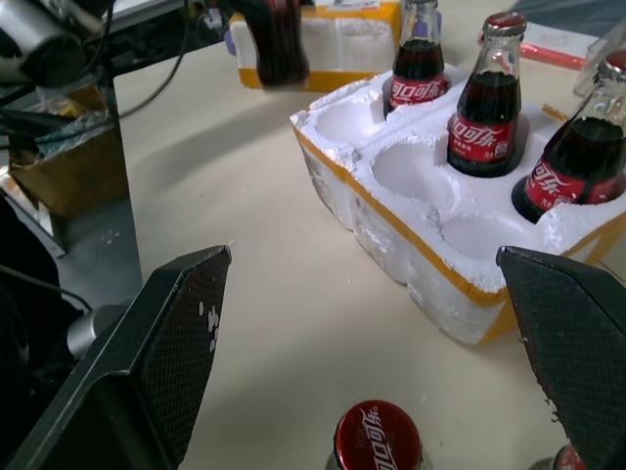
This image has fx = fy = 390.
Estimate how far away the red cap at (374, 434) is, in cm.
13.5
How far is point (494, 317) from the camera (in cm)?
24.7
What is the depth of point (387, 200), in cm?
27.5
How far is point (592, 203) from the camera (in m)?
0.248
